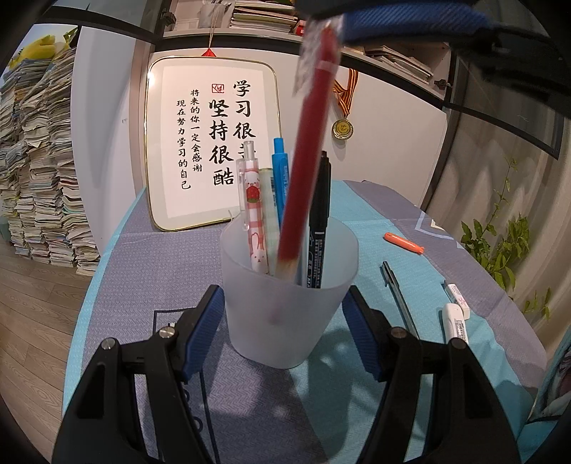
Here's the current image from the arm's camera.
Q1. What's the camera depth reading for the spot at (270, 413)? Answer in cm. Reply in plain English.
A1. It's roughly 10 cm from the lens.

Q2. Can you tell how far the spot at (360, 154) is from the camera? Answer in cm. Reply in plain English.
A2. Its depth is about 65 cm.

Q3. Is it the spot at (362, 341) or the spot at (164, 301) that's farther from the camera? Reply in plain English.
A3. The spot at (164, 301) is more distant.

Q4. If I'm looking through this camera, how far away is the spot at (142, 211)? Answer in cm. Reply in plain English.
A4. Its depth is about 26 cm.

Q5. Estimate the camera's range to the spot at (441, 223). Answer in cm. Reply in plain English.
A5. About 79 cm from the camera.

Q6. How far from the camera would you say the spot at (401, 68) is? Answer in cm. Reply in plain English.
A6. Depth: 58 cm.

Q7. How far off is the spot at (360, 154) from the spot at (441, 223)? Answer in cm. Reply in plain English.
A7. Looks like 52 cm.

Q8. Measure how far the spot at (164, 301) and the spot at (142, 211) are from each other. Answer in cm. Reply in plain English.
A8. roughly 17 cm

